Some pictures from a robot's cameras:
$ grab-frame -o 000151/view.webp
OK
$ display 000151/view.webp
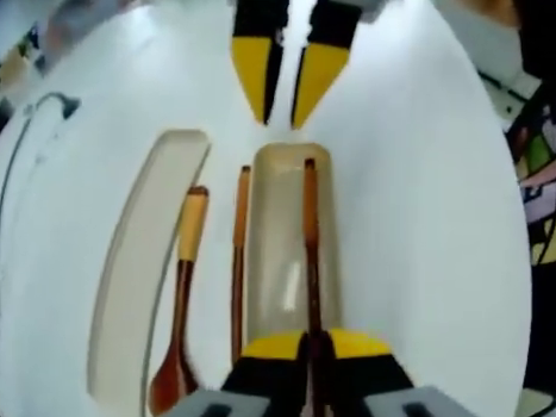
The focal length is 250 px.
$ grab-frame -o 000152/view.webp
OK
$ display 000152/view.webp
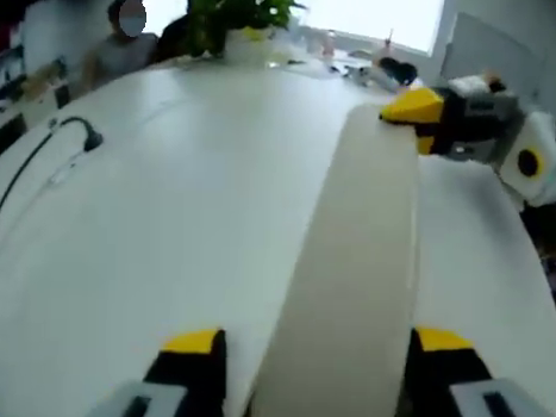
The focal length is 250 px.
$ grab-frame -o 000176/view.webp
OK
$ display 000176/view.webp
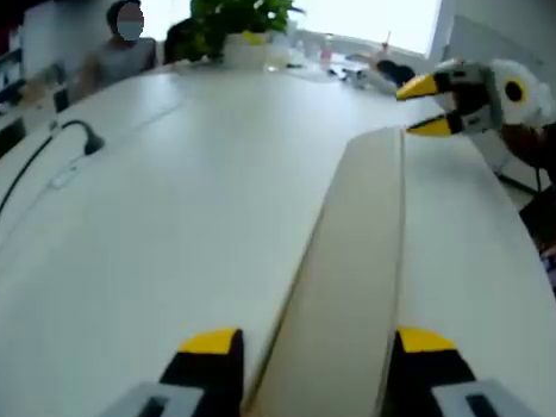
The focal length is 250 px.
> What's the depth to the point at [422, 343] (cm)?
8 centimetres
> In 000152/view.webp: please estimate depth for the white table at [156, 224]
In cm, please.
18 centimetres
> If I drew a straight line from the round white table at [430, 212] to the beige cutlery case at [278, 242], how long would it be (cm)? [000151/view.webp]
11 centimetres
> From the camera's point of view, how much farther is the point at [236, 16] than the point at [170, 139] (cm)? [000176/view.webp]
34 centimetres
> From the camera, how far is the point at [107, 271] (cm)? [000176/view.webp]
15 centimetres
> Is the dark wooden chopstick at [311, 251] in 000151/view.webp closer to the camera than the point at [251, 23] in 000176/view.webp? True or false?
true
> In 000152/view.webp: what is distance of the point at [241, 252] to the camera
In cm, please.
16 centimetres
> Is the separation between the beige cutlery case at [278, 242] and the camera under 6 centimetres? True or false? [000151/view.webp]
false
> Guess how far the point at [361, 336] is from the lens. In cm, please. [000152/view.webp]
8 centimetres
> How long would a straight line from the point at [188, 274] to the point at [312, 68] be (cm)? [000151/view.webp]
14 centimetres
